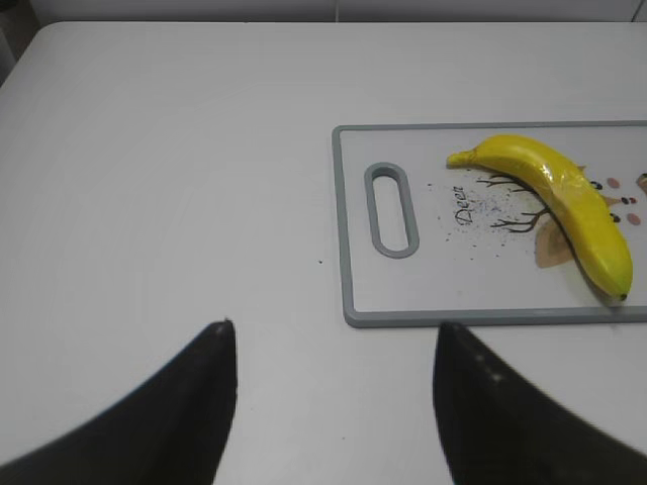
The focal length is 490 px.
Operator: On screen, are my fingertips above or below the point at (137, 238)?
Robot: below
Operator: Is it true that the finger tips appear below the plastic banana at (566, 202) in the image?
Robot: yes
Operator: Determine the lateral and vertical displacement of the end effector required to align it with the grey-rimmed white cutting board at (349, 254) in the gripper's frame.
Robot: right by 15 millimeters, down by 89 millimeters
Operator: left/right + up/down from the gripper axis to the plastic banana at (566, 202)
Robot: right by 193 millimeters, down by 52 millimeters
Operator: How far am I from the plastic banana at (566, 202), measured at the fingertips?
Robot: 353 millimeters
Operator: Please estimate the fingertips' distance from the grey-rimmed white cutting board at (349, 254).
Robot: 284 millimeters
